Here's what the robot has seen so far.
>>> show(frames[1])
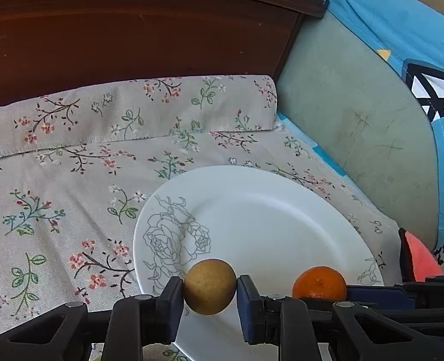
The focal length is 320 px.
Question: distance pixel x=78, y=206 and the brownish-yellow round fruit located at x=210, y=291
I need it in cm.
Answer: around 13.1 centimetres

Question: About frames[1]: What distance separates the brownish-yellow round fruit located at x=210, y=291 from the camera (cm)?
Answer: around 13.7 centimetres

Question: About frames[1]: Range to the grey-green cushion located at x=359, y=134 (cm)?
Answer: around 36.2 centimetres

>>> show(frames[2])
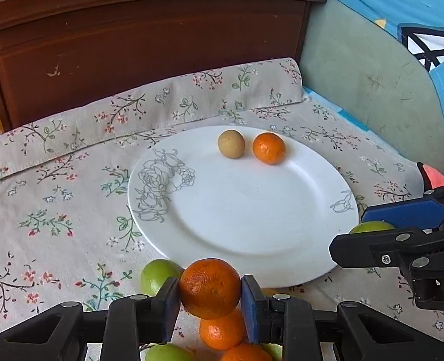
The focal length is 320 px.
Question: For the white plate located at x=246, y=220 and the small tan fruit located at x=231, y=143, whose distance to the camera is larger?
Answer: the small tan fruit

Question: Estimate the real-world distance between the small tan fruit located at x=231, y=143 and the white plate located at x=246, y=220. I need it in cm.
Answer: around 8.5 centimetres

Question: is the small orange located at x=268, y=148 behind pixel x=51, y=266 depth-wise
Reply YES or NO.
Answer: YES

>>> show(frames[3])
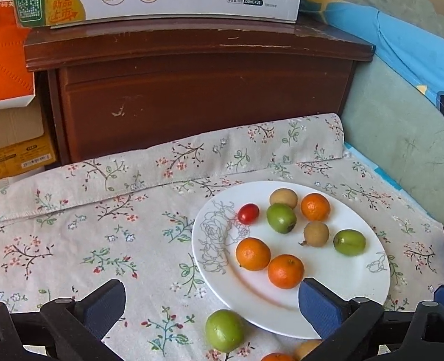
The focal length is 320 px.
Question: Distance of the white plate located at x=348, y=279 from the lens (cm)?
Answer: around 27.9 centimetres

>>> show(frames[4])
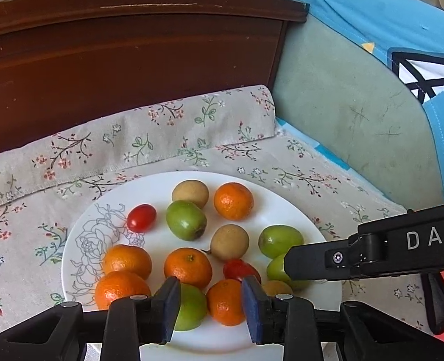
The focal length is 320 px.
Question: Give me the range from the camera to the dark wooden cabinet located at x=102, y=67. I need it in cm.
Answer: around 28.3 centimetres

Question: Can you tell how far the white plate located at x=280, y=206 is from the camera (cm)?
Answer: around 28.0 centimetres

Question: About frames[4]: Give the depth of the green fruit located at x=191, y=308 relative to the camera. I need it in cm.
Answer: around 16.7 centimetres

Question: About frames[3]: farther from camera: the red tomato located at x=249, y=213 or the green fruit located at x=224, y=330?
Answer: the red tomato

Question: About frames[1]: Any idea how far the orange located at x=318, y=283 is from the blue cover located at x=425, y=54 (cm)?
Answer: around 27.6 centimetres

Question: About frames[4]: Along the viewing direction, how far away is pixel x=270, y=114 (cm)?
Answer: around 40.9 centimetres

